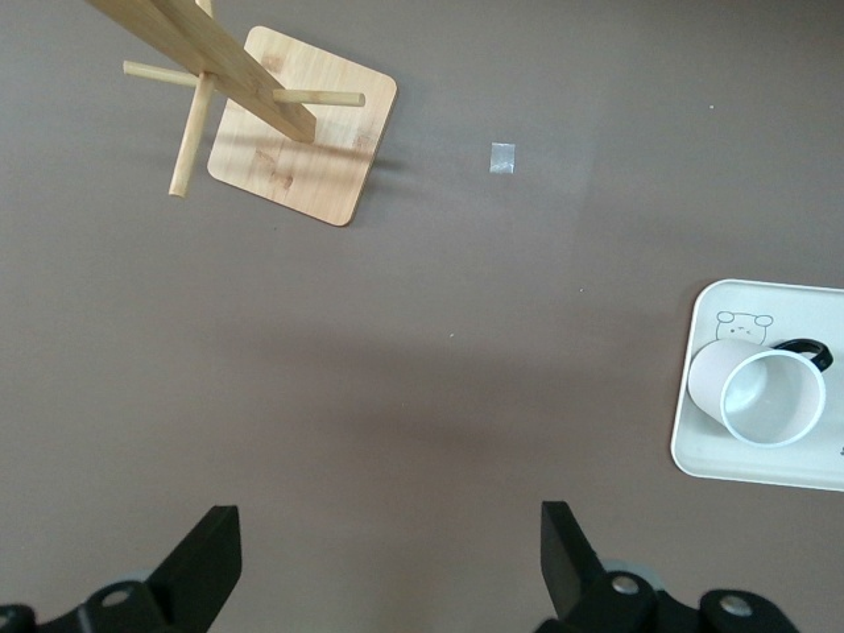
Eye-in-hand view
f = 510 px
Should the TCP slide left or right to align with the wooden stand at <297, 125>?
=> left
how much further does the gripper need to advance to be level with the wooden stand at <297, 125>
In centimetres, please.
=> 32.3
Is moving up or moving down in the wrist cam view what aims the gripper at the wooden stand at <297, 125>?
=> up
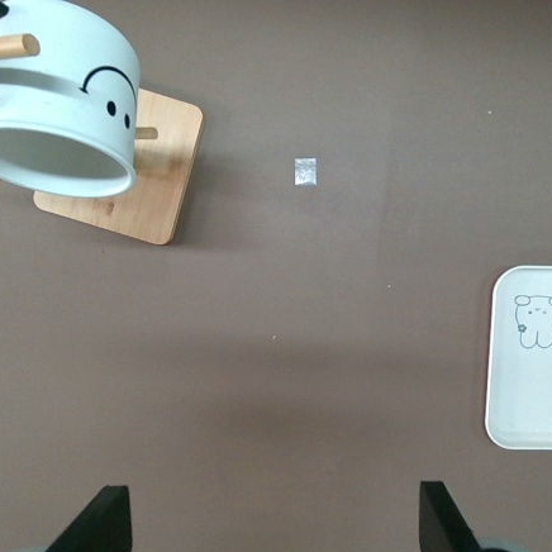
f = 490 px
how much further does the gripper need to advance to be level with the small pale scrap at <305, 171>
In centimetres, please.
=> 40.8
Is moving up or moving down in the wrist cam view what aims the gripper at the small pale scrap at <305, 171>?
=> up
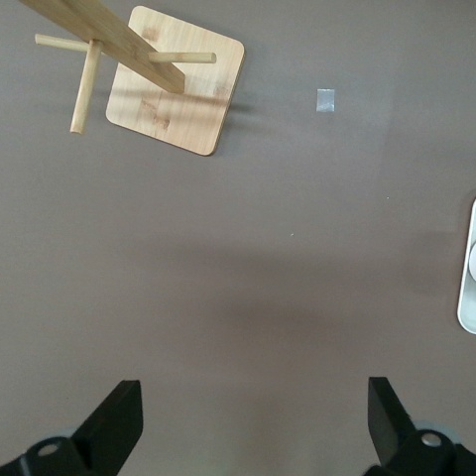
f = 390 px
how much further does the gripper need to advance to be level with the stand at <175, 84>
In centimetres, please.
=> 34.7
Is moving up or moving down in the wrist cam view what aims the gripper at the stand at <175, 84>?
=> up
